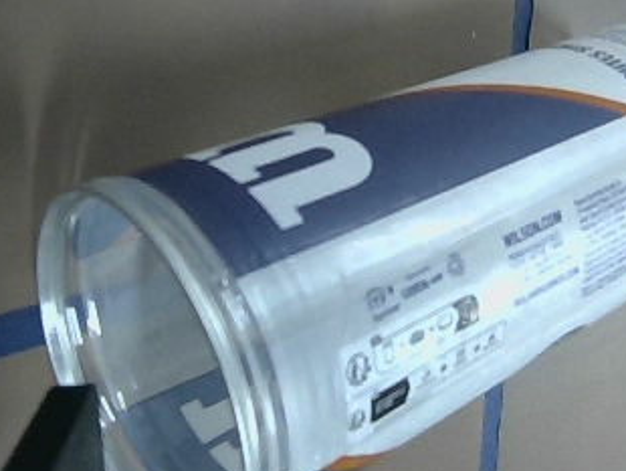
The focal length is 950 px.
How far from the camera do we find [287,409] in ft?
0.53

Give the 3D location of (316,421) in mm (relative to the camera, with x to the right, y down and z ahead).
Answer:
(1, 32, 165)

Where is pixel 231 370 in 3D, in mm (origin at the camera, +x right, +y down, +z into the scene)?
(-13, 22, 155)

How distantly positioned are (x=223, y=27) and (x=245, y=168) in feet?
0.19

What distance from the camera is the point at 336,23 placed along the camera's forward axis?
0.24m

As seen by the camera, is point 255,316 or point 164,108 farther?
point 164,108

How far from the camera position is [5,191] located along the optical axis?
0.20 metres

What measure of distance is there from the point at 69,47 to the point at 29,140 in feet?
0.07

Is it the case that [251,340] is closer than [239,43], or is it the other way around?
[251,340]

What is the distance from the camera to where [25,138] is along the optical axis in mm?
196

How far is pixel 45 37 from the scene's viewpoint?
19.3 centimetres

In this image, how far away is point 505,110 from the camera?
0.703 feet

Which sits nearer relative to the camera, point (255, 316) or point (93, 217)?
point (255, 316)

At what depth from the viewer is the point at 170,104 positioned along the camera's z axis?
0.22 m

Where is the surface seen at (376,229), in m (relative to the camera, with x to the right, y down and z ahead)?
(0.012, -0.001, 0.177)

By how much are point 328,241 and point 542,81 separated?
0.284 feet

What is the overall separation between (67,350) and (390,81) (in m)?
0.12

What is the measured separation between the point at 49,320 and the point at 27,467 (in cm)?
8.8

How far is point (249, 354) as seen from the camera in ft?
0.51

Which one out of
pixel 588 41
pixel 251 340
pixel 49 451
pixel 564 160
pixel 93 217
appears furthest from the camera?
pixel 588 41

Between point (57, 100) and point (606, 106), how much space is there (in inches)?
5.05

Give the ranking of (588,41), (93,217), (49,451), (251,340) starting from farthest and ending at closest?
(588,41) → (93,217) → (251,340) → (49,451)

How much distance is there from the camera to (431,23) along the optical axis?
269mm
